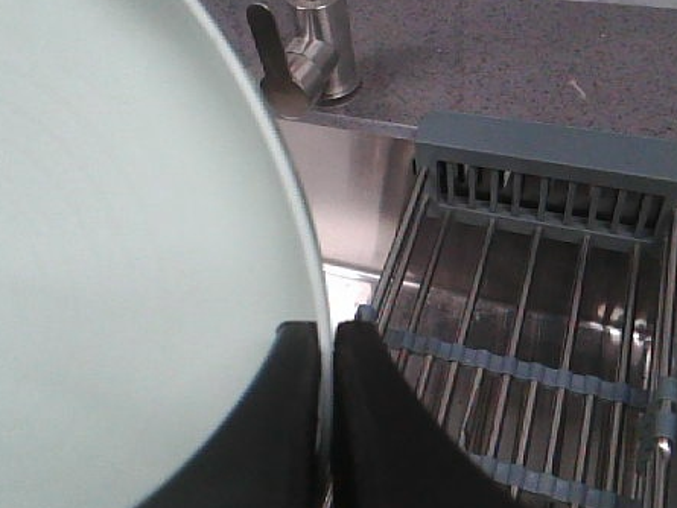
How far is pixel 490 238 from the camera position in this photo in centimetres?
57.7

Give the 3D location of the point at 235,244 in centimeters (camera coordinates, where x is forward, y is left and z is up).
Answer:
(14.9, 2.0, 0.2)

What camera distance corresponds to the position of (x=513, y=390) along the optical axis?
1.650 feet

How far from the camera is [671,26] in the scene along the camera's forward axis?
588 millimetres

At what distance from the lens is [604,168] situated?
0.51m

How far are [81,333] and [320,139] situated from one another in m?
0.46

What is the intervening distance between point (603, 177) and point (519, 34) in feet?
0.53

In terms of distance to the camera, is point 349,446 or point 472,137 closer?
point 349,446

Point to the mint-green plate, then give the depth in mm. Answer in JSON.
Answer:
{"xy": [43, 228], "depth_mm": 159}

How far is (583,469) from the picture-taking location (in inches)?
18.46

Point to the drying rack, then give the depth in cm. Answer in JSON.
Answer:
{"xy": [528, 304], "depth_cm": 54.4}

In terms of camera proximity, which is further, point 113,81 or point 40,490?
point 40,490

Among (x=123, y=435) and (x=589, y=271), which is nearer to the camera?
(x=123, y=435)

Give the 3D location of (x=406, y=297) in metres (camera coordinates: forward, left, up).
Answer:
(0.543, -0.049, -0.031)

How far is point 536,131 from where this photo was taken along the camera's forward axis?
53.9 cm

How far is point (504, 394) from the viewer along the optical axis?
0.50m

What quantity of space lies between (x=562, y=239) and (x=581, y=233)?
16 mm

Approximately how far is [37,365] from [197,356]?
0.126ft

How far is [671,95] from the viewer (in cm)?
54.6
